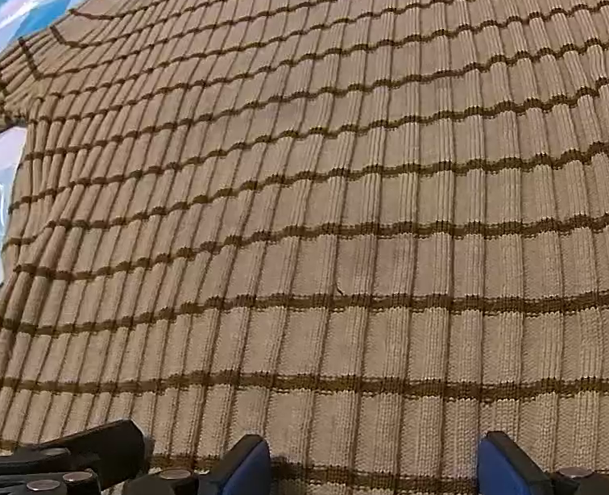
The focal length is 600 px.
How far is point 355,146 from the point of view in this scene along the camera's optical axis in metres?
0.225

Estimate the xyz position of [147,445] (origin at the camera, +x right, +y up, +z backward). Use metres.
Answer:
(-0.053, -0.064, -0.187)

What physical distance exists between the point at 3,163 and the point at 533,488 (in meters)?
0.349

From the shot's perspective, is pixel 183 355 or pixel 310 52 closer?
pixel 183 355

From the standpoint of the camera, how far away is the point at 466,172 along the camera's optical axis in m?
0.200

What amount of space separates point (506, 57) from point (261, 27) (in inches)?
5.39

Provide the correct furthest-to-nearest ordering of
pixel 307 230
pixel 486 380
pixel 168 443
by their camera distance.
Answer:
pixel 307 230 → pixel 168 443 → pixel 486 380

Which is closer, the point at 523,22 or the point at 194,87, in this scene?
the point at 523,22

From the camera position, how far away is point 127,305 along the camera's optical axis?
230 millimetres

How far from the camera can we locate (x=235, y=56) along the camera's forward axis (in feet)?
0.978

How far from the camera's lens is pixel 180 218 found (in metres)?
0.246

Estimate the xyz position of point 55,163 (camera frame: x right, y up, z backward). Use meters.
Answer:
(-0.134, 0.047, -0.303)

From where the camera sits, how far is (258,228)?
21.4 cm

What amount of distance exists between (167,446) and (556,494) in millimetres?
133

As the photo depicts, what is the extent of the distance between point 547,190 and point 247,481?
13.1 centimetres

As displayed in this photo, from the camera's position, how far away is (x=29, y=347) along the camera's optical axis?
0.796 ft

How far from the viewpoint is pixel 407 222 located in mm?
194

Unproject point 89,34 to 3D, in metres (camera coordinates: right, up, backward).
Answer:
(-0.149, 0.147, -0.378)

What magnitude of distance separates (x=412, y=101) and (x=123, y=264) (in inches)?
5.31

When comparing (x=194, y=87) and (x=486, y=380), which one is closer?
(x=486, y=380)

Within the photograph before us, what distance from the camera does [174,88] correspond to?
0.991 feet

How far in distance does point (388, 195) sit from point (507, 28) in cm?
9.8

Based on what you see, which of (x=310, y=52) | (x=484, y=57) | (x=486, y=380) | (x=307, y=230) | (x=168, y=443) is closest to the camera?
(x=486, y=380)
